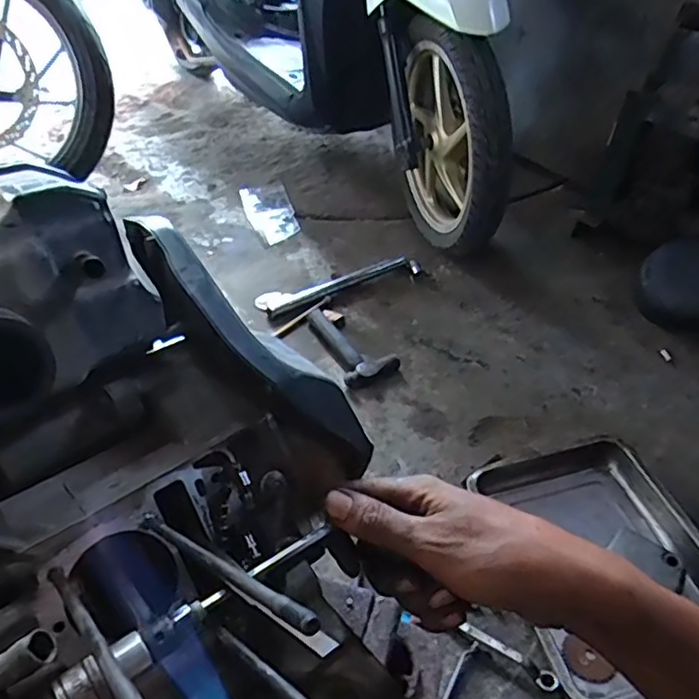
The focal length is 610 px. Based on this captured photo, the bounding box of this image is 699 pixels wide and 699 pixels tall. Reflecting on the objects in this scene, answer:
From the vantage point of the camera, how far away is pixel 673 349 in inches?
45.66

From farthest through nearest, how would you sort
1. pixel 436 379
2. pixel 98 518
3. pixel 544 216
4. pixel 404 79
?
pixel 544 216
pixel 404 79
pixel 436 379
pixel 98 518

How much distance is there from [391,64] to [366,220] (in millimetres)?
349

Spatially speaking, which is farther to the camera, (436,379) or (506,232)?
(506,232)

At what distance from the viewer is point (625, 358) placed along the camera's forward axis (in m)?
1.14

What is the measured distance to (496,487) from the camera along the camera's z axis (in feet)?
3.11

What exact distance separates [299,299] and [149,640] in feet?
3.23

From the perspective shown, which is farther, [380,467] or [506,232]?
[506,232]

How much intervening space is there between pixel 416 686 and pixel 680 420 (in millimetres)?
750

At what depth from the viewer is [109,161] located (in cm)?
159.5

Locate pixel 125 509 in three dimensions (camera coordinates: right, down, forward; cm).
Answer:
(-12.0, 8.6, 32.5)

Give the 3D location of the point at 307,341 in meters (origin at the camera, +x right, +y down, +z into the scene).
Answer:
(-0.080, -0.016, 1.171)

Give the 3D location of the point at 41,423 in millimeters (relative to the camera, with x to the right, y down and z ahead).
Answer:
(-175, 42, 345)

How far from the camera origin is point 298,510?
387 mm

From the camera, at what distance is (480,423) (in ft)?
3.37

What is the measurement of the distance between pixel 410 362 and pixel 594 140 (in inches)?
31.63

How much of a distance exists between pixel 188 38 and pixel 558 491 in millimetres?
1609

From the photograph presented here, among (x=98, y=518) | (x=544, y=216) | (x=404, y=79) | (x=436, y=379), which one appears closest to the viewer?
(x=98, y=518)

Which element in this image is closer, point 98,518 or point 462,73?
point 98,518

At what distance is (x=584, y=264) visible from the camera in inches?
53.83

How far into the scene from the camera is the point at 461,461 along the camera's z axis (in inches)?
38.62

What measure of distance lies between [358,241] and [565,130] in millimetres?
632

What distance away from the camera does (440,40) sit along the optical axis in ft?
3.49
